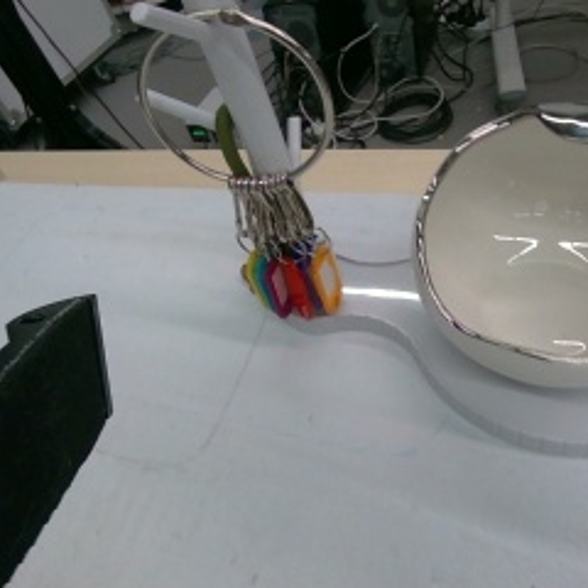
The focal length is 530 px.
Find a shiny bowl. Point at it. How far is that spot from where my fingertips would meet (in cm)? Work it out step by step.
Where the fingertips would meet: at (343, 324), depth ≈ 11.2 cm
Shiny bowl: at (574, 214), depth ≈ 27.6 cm
Forward = object depth - fingertip depth = 27.6 - 11.2 = 16.4 cm
Right of the fingertips ≈ 13.3 cm
Down from the fingertips ≈ -4.8 cm
Straight-line distance = √(forward² + right² + down²) = √(16.4² + 13.3² + (-4.8)²) = 21.7 cm
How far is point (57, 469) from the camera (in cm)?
7.5
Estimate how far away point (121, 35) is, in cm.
234.3
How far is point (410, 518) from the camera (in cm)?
25.8
